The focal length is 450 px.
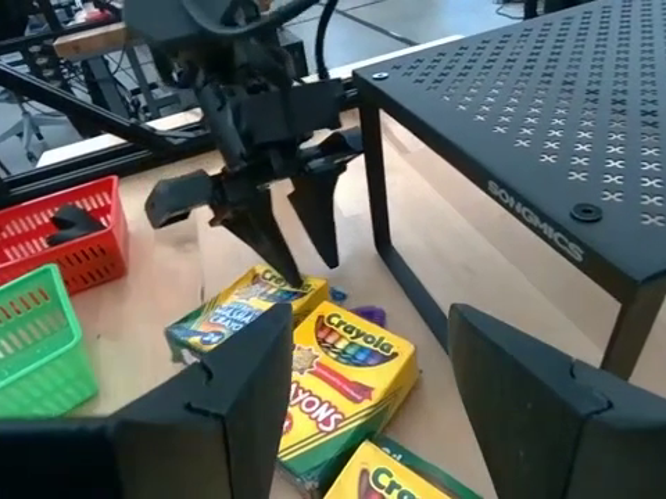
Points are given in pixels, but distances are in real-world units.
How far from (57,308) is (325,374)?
24.5 centimetres

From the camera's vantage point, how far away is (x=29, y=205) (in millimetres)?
459

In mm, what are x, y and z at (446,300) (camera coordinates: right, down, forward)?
(83, 37, 332)

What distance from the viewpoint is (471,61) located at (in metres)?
0.270

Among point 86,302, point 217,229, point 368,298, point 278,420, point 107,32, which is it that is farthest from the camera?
point 107,32

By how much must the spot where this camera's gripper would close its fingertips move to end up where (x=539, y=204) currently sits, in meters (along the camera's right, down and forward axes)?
(0.059, -0.033, 0.043)

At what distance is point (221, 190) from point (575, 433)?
26.1cm

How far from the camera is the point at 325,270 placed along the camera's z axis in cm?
38.0

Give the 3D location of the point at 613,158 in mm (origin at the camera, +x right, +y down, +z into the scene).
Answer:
(104, -34, 165)

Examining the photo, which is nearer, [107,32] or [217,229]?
[217,229]

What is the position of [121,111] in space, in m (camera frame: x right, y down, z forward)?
(-0.844, -0.552, 1.788)

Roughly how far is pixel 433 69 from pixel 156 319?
0.928ft

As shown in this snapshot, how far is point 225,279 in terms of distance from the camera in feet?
1.294

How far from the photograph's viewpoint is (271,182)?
0.989 feet

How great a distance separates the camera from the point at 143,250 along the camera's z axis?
453 millimetres

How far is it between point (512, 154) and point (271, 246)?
0.587 feet

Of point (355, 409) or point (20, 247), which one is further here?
point (20, 247)

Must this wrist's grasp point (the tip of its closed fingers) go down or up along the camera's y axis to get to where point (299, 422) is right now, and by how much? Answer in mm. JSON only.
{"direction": "down", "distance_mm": 73}

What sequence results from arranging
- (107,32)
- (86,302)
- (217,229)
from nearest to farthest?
(86,302) < (217,229) < (107,32)

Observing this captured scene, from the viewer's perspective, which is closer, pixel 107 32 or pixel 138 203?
pixel 138 203

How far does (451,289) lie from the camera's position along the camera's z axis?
0.339m

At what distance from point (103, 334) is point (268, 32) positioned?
0.267 m

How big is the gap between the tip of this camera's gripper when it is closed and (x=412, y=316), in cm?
22.4

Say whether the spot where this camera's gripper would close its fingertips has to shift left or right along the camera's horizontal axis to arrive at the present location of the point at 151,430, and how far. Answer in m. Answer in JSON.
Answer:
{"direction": "left", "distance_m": 0.027}

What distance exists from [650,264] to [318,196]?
8.91 inches

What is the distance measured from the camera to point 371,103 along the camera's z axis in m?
0.304

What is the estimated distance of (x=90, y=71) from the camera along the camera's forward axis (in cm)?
167.6
